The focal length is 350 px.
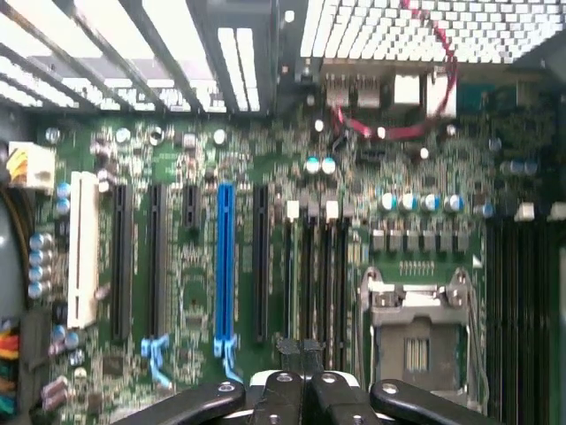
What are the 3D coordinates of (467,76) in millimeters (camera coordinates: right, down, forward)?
(104, -78, 193)

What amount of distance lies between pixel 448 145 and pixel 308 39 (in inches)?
4.48

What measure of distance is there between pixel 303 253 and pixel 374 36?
4.73 inches

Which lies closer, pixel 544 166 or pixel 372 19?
pixel 372 19

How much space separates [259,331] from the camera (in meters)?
0.205

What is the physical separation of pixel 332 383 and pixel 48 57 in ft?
0.541

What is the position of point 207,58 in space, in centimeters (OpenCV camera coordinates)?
(-3.0, -6.3, 13.7)

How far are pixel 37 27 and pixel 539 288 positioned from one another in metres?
0.284

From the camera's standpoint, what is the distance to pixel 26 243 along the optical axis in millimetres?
203

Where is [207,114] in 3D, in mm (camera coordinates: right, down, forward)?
(-45, -62, 211)

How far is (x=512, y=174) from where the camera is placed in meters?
0.214

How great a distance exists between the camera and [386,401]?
0.084 meters

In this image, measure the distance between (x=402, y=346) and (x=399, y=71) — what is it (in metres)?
0.159

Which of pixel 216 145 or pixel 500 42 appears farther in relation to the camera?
pixel 216 145

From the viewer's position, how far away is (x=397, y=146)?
215 millimetres

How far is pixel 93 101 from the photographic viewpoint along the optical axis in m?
0.193

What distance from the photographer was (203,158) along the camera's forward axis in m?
0.211

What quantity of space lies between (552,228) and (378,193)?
10.9 centimetres

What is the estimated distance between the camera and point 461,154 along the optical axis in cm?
21.6

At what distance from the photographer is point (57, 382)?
0.201m
